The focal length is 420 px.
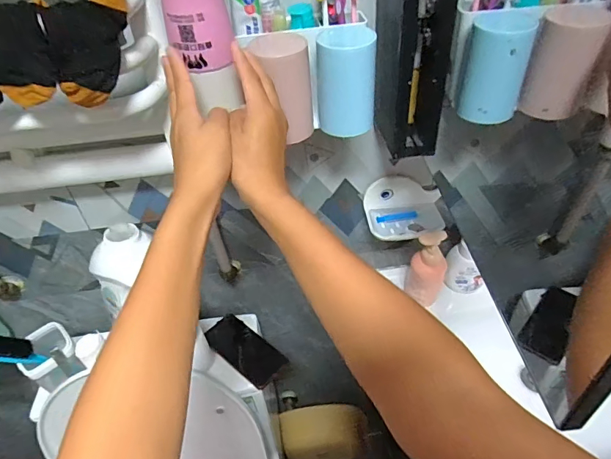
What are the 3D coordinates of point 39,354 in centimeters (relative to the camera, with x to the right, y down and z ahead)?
(-43.1, 20.2, 67.8)

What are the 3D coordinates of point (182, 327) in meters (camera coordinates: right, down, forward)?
(-0.092, 0.073, 0.315)

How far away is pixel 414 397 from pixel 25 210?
650 millimetres

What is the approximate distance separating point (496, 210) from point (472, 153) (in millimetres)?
130

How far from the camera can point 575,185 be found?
26.89 inches

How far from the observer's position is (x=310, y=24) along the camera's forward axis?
1.601 feet

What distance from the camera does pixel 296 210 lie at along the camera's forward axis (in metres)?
0.362

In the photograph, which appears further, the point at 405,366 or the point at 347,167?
the point at 347,167

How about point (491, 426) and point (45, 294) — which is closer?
point (491, 426)

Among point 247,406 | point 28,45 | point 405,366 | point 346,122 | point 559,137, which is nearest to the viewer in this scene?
point 405,366

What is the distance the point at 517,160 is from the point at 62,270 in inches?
31.75

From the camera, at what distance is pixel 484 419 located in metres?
0.257

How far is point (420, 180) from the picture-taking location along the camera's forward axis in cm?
69.3

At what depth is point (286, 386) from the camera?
3.629 feet

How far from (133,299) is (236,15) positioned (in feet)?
1.101

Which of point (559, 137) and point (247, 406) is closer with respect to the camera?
point (559, 137)

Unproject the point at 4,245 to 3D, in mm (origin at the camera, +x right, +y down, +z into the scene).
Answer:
(-496, 26, 692)

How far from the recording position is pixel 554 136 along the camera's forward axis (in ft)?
2.103

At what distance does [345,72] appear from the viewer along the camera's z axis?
0.470 m

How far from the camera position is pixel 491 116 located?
0.513m

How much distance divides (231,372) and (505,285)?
0.544 m

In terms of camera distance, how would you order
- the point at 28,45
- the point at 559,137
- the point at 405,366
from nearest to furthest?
the point at 405,366, the point at 28,45, the point at 559,137

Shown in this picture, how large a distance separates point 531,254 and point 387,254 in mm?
262
